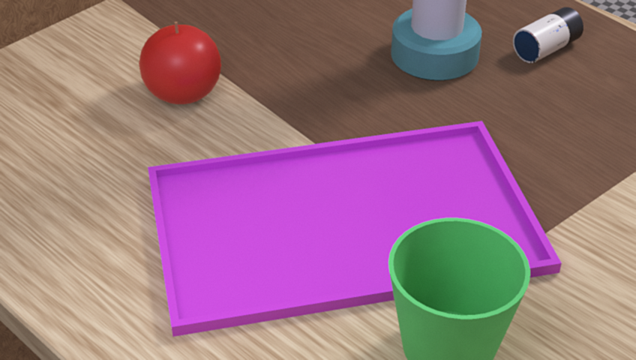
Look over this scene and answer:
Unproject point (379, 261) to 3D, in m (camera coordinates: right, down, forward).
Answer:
(0.045, 0.059, 0.749)

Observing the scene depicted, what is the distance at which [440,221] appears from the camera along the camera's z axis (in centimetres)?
67.3

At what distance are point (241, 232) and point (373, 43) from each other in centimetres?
28.5

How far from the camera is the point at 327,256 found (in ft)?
2.472

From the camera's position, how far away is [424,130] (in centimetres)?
85.5

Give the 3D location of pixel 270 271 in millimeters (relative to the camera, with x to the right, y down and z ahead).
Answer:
(-34, 66, 742)

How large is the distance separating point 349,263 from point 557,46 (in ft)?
1.096

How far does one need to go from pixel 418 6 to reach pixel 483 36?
0.349 feet

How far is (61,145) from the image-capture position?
2.810 feet

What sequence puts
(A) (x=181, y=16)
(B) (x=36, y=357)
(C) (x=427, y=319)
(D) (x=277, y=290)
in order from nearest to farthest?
(C) (x=427, y=319) → (D) (x=277, y=290) → (A) (x=181, y=16) → (B) (x=36, y=357)

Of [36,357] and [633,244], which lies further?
[36,357]

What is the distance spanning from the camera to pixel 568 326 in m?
0.707

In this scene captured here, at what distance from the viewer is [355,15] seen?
1011mm

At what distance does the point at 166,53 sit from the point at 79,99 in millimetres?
103

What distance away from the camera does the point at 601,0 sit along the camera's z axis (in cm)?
283.6

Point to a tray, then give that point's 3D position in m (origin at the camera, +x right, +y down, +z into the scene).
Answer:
(322, 221), at (0.004, 0.032, 0.781)

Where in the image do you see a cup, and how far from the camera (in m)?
(457, 285), 0.700 m

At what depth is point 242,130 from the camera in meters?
0.872

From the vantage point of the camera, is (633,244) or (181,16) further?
(181,16)
